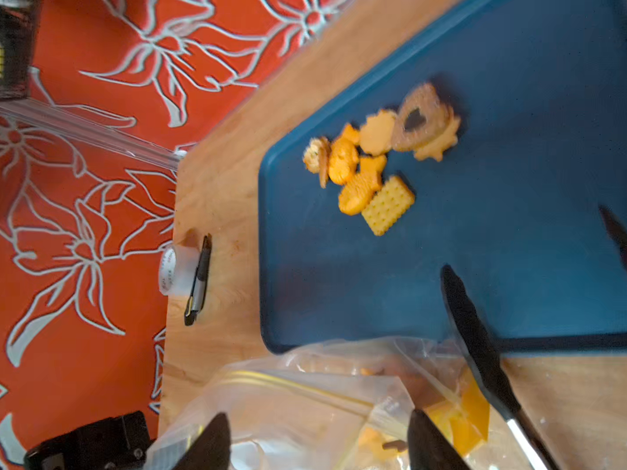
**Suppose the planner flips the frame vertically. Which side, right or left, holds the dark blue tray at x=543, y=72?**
Right

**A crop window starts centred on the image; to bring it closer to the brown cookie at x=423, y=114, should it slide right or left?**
Right

